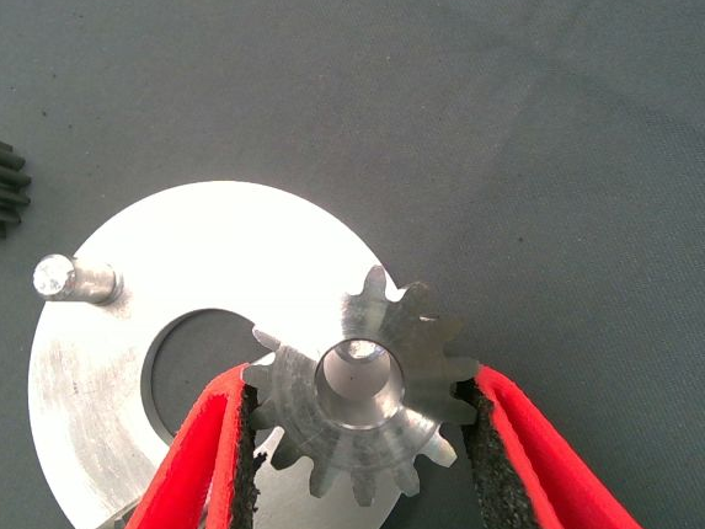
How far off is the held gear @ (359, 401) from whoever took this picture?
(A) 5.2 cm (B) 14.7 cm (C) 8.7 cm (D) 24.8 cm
C
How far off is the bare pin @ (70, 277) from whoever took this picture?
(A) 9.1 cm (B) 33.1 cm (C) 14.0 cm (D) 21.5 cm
C
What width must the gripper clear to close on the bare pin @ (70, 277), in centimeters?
1.2 cm
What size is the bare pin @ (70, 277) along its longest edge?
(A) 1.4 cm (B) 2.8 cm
B
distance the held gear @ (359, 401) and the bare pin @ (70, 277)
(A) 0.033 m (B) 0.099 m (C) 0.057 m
B
